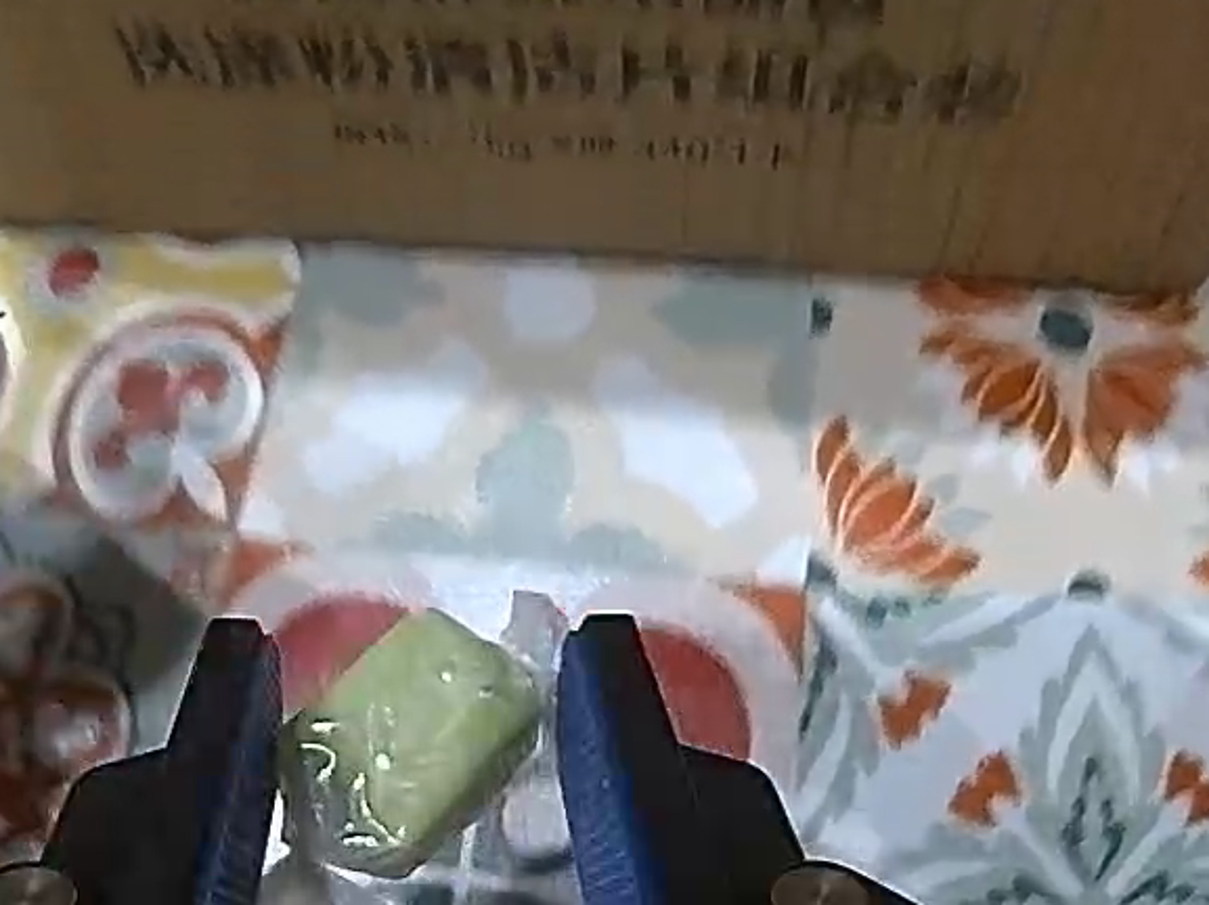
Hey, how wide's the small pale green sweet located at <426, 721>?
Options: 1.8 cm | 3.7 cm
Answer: 1.8 cm
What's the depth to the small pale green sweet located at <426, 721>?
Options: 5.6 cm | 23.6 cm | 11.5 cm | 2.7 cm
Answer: 11.5 cm
